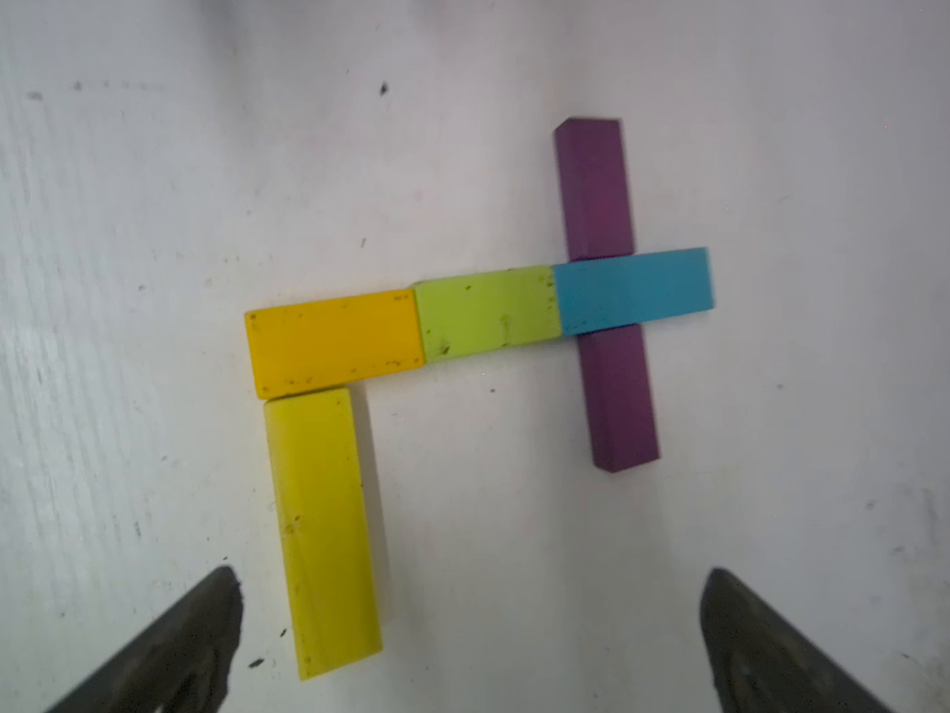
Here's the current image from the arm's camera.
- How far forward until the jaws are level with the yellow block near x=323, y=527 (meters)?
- Roughly 0.056 m
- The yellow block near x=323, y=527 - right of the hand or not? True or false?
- False
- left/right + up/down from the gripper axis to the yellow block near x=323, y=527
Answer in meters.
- 0.050 m to the left, then 0.045 m down
